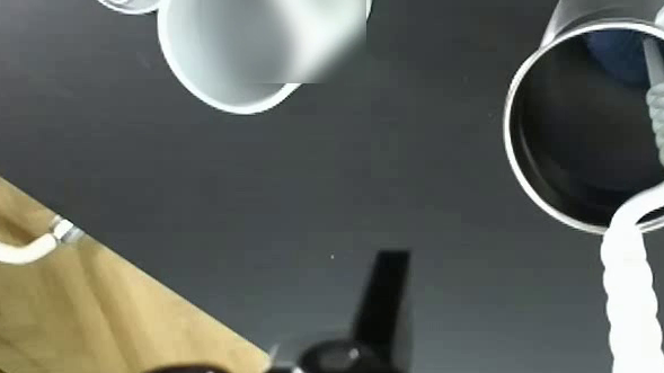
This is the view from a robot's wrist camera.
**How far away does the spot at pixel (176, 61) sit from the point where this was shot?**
~48.7 cm

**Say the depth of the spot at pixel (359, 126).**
~60.5 cm

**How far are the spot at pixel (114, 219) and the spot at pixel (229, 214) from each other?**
~11.0 cm

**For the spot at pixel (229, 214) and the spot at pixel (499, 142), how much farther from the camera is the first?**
~12.0 cm

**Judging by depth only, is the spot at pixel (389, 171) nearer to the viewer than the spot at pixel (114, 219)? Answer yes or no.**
yes

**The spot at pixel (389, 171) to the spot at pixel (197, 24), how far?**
~18.3 cm

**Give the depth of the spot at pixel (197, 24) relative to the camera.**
~50.0 cm

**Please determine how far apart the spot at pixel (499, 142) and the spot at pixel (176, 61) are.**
~22.0 cm

